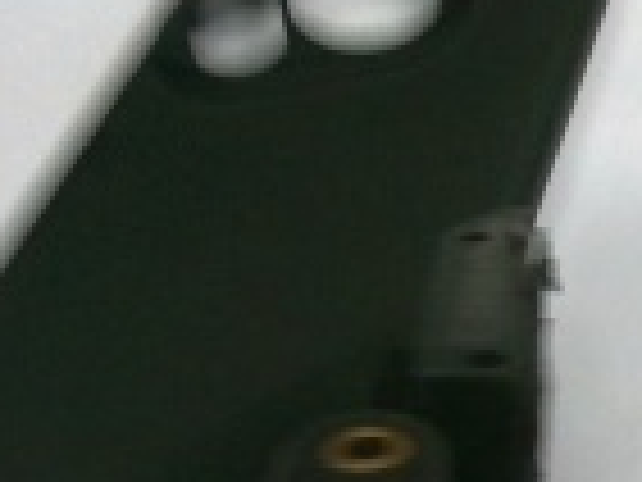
sensor-to-black case at [239, 284] distance ... 15.7 centimeters
the surface at [512, 206] depth ... 16.0 centimeters
Euclidean distance the black case at [239, 284] to the surface at [2, 70] ... 7.5 centimeters
line length the surface at [293, 220] to the surface at [216, 34] ... 4.4 centimeters
